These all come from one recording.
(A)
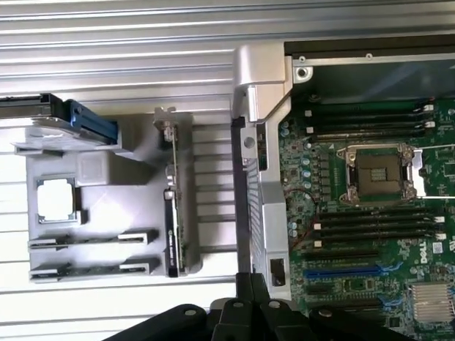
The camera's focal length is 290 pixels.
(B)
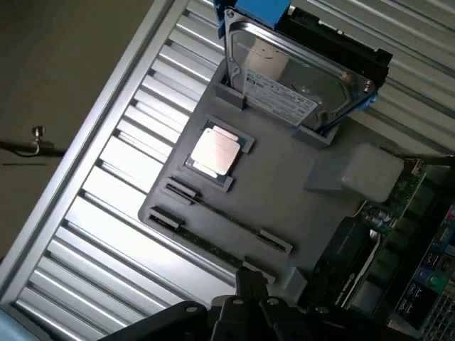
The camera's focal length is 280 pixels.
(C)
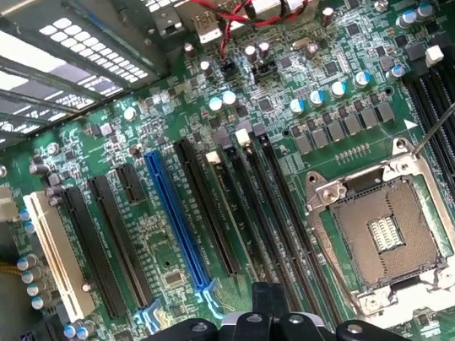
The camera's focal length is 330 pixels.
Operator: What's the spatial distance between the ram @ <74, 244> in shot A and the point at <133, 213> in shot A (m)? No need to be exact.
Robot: approximately 0.08 meters
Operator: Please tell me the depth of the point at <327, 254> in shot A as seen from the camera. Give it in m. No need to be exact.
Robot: approximately 0.35 meters
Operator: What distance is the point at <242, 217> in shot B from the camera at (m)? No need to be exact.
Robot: approximately 0.30 meters
